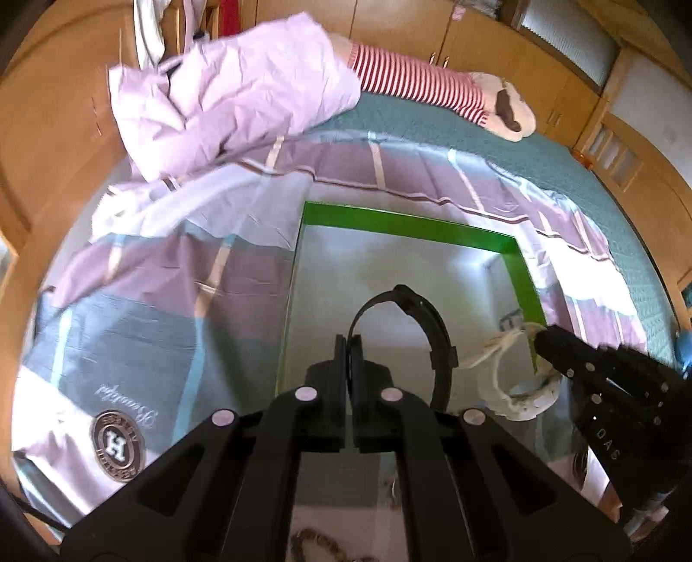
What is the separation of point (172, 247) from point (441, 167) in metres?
0.509

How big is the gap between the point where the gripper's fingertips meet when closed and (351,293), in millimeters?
170

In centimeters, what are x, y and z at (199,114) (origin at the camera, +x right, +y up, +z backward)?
(-25.6, 28.1, -34.8)

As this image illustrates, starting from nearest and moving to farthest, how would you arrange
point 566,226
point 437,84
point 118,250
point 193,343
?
1. point 193,343
2. point 118,250
3. point 566,226
4. point 437,84

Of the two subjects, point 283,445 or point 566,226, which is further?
point 566,226

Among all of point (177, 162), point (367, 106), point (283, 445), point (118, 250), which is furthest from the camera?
point (367, 106)

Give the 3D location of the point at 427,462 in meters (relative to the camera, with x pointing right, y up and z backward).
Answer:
(0.020, -0.046, -0.052)

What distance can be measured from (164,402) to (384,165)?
0.492 meters

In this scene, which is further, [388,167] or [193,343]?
[388,167]

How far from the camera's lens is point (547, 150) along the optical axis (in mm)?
857

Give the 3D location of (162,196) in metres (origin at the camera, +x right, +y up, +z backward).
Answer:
(-0.267, 0.115, -0.307)

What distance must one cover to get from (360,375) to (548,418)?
0.333m

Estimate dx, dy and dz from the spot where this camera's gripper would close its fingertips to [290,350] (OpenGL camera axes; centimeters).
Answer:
(-5.5, -3.9, -12.0)

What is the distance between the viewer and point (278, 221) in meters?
0.340

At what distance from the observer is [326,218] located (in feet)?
0.948

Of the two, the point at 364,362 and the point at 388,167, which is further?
the point at 388,167

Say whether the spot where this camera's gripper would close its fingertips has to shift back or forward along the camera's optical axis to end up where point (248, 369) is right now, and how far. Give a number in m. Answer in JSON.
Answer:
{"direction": "forward", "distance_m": 0.104}

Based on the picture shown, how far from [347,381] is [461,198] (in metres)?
0.452

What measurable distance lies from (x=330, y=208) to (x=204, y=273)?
0.524 feet

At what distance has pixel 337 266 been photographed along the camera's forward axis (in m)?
0.316

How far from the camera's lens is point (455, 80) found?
27.75 inches

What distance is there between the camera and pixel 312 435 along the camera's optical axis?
6.7cm

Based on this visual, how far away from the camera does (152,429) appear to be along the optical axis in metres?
0.176

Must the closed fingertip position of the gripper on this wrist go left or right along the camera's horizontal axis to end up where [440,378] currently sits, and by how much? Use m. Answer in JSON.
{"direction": "right", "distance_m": 0.046}

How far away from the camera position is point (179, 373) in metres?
0.216

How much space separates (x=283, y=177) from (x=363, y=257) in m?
0.185

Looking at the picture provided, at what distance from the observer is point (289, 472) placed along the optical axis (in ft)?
0.164
